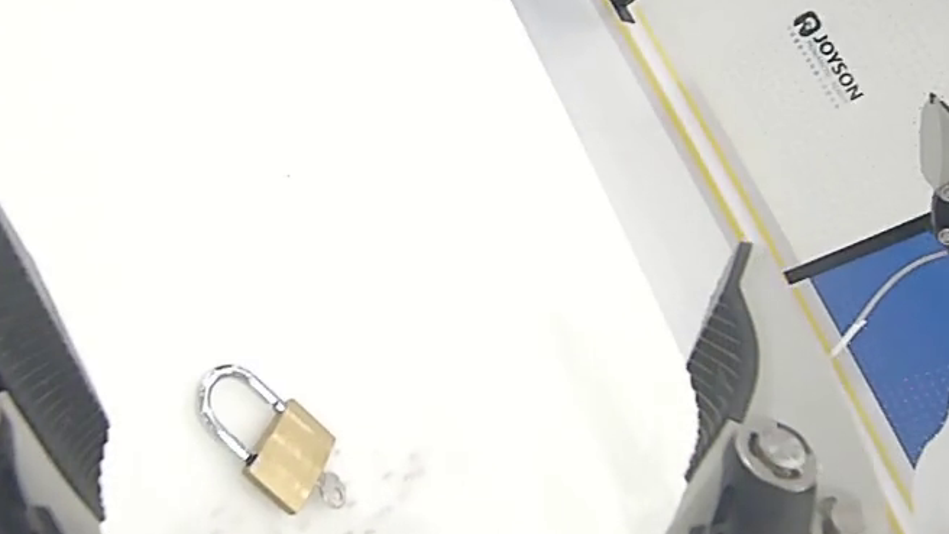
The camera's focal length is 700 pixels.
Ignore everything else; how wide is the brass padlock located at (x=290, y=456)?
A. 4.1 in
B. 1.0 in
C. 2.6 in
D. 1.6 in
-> D. 1.6 in
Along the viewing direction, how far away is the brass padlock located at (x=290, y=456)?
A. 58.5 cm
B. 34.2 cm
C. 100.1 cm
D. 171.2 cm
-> B. 34.2 cm
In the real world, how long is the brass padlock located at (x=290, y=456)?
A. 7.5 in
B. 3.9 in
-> B. 3.9 in
